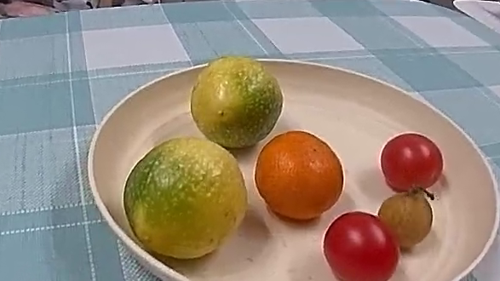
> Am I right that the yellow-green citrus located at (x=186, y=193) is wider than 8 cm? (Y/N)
N
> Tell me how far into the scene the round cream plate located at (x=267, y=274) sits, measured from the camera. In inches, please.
8.3
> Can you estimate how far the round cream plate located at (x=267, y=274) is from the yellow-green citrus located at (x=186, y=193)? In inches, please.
2.1
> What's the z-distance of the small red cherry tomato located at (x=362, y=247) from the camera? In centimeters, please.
19.4
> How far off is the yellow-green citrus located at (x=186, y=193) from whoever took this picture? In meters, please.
0.190
